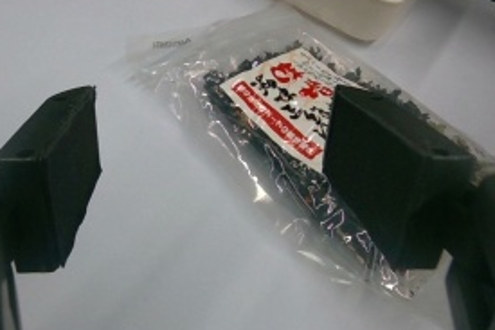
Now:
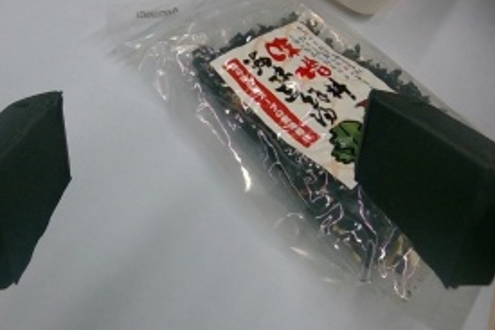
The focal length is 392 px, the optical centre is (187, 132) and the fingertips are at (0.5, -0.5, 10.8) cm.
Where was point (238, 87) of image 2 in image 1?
[246, 106]
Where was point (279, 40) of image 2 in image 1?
[284, 65]
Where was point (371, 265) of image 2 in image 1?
[374, 267]
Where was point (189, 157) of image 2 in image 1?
[202, 170]
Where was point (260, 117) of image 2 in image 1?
[267, 133]
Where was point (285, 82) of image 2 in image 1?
[289, 101]
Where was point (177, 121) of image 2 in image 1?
[190, 138]
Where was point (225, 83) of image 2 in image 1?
[234, 103]
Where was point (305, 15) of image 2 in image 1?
[308, 42]
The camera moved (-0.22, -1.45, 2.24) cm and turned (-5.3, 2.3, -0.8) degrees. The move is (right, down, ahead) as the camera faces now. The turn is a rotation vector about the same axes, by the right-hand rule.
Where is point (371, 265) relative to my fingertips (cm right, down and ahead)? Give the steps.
In image 1: (374, 267)
Lens distortion: small
With the camera's turn undone = (374, 267) rotated by (5.3, -2.3, 0.8) degrees = (349, 228)
Disparity in y = 228 - 265 = -37 px
Pixels from centre = 228 - 132 = 96 px
Depth = (focal length × move down - pixels from centre × move ahead) / disparity = (392 × (-1.45) - 96 × 2.24) / (-37) = (-568.4 - 215.04) / (-37) = -783.44 / (-37) = 21.2 cm
Right of the camera ≈ 10.1 cm
Down from the camera ≈ 7.3 cm
From the fingertips = (right, down, depth) - fingertips = (10.1, 7.3, 21.2) - (0.5, -0.5, 10.8) = (9.6, 7.8, 10.4) cm
Between the fingers? no
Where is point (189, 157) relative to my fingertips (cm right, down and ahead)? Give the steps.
In image 1: (202, 170)
Lens distortion: small
With the camera's turn undone = (202, 170) rotated by (5.3, -2.3, 0.8) degrees = (186, 134)
Disparity in y = 134 - 157 = -23 px
Pixels from centre = 134 - 132 = 2 px
Depth = (focal length × move down - pixels from centre × move ahead) / disparity = (392 × (-1.45) - 2 × 2.24) / (-23) = (-568.4 - 4.48) / (-23) = -572.88 / (-23) = 24.9 cm
Right of the camera = (x - centre x) × depth / focal length = (189 - 187) × 24.9 / 392 = 0.1 cm
Down from the camera = (y - centre y) × depth / focal length = (157 - 132) × 24.9 / 392 = 1.6 cm
From the fingertips = (right, down, depth) - fingertips = (0.1, 1.6, 24.9) - (0.5, -0.5, 10.8) = (-0.4, 2.1, 14.1) cm
Between the fingers? no
